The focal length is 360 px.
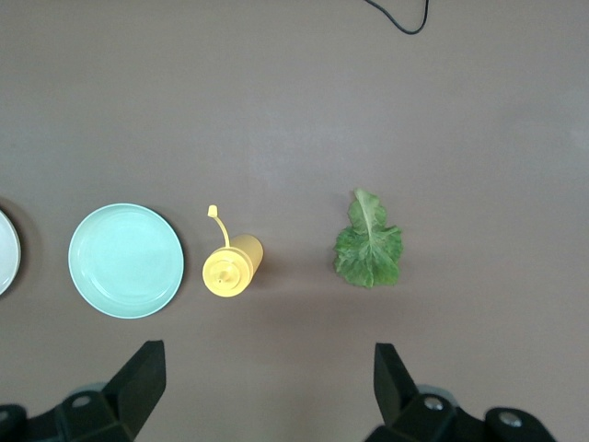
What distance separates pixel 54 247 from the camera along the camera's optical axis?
627 millimetres

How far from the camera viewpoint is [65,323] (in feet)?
2.096

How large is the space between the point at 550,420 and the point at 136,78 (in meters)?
0.938

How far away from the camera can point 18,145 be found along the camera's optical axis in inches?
24.08

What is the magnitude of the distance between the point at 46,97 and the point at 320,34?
0.478 metres

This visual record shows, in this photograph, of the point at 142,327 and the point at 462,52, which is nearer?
the point at 462,52

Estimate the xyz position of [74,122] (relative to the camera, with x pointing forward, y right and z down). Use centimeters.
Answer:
(60.7, -38.3, -17.3)

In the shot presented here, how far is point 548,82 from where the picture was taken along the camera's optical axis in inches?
22.89

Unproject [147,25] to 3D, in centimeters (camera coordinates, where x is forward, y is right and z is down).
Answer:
(58.9, -24.9, -32.9)

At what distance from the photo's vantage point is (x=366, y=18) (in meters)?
0.580

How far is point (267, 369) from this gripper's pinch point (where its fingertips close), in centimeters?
51.7

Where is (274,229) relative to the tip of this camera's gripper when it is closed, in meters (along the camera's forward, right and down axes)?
(0.451, -0.027, -0.047)

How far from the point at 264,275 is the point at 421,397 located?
20.58 inches

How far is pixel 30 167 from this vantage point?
61.5 cm

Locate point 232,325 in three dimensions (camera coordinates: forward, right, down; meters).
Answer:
(0.631, -0.114, 0.183)

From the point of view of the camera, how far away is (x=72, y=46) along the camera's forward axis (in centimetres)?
59.5

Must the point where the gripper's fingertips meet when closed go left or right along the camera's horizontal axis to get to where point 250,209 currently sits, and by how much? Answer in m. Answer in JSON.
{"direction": "left", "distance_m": 0.068}

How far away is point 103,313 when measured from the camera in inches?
25.02

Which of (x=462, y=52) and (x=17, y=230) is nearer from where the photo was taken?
(x=462, y=52)

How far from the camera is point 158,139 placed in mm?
606

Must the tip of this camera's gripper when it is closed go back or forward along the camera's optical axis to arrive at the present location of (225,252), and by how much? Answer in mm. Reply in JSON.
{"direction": "forward", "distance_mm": 282}

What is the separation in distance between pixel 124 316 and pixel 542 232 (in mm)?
730

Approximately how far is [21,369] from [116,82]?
0.548 m

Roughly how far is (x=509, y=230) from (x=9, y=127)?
878 mm
